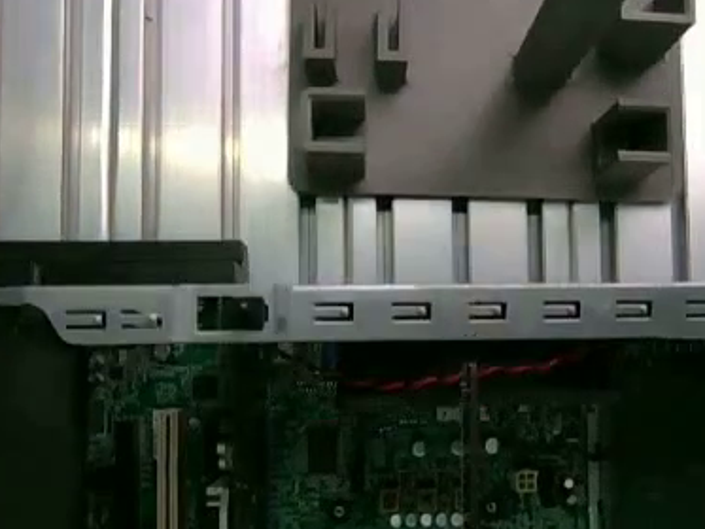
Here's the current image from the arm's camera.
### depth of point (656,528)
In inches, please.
Maybe 11.5in.

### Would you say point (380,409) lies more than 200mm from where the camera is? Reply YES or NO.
YES.

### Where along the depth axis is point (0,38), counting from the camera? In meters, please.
Point (0,38) sits about 0.409m away.

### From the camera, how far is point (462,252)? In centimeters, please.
Approximately 39.6cm.

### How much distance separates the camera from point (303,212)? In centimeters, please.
Somewhere near 39.6cm.

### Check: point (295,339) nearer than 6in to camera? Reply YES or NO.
NO.

